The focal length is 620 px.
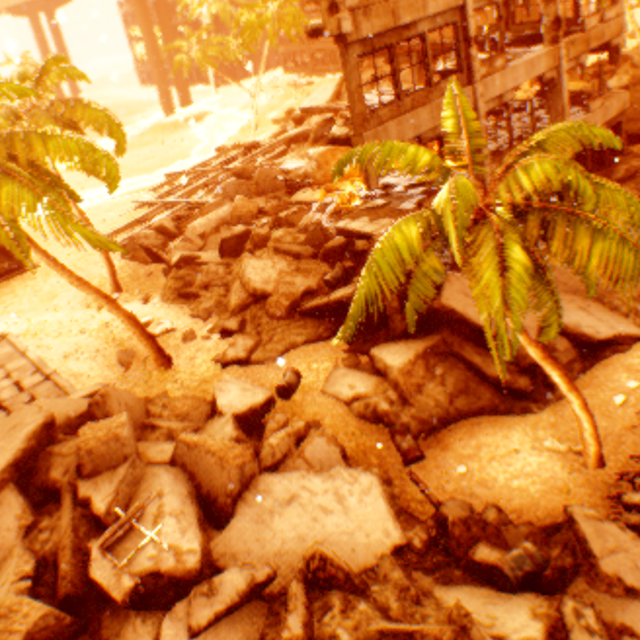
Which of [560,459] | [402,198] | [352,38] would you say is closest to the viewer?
[352,38]

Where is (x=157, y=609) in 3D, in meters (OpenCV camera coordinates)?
(-2.95, 4.95, 11.96)

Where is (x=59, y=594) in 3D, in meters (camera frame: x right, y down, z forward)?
(-4.91, 4.95, 12.36)

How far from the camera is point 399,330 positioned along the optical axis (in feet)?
61.1

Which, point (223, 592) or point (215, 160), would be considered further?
point (215, 160)

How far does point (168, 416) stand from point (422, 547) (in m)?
7.63

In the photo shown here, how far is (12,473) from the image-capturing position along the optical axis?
14.6 metres

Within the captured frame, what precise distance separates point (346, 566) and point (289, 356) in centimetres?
873

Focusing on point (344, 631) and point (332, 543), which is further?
point (332, 543)

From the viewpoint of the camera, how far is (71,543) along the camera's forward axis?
13.0m

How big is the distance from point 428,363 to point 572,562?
20.1 feet

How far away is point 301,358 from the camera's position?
20.1 metres

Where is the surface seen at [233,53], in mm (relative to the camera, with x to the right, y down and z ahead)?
(-9325, -28639, 62387)

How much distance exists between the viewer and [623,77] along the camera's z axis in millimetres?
33509

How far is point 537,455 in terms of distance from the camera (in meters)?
15.9

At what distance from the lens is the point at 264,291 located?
73.0 feet

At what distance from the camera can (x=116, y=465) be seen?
14.1 meters

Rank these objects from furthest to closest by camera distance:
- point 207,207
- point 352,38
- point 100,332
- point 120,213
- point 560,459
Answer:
point 120,213, point 207,207, point 100,332, point 560,459, point 352,38

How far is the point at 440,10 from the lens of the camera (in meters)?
16.2

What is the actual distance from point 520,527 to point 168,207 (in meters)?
28.1

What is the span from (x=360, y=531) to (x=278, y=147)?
32.5m

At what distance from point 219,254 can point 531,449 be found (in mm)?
14309

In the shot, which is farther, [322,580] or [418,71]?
[418,71]
